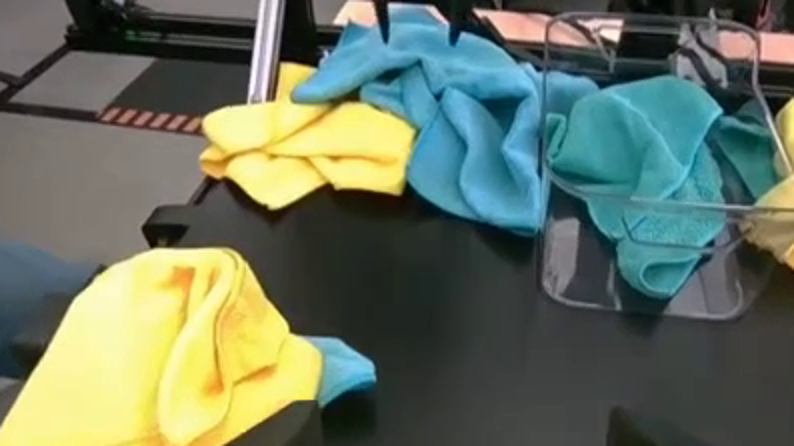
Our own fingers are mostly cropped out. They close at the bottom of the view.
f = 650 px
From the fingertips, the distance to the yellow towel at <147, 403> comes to 0.249 m.
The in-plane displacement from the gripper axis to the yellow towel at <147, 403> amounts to 0.138 m left and 0.096 m down.
